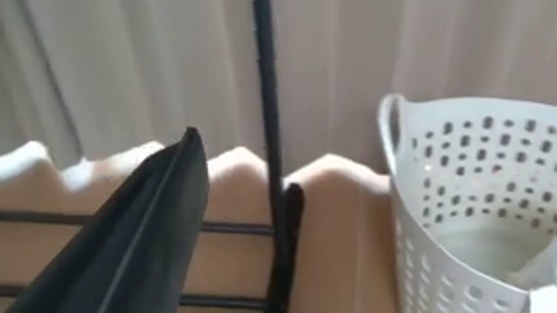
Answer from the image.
**Please compute the straight-line distance between the spot at (404, 49) and the spot at (217, 49).
A) 80 cm
B) 53 cm
C) 36 cm**
C

**Distance of the spot at (114, 261) from the lens?
A) 14 cm
B) 29 cm**
A

**Would the spot at (458, 281) be farther from the viewpoint than the spot at (377, 237)?
A) No
B) Yes**
A

**What's the straight distance from the spot at (114, 261) over to the spot at (538, 163)?
A) 49 cm
B) 98 cm**
B

**Does the spot at (538, 163) appear deeper in the image than the spot at (217, 49)?
A) No
B) Yes**
A

**What's the camera's distance to the spot at (404, 49)?
A) 197 cm
B) 106 cm**
B

**need distance the spot at (458, 281) to the spot at (377, 237)
A) 94 cm
B) 46 cm**
B

**Say the depth of the spot at (277, 236).
A) 47 cm
B) 102 cm
C) 225 cm
D) 494 cm**
B

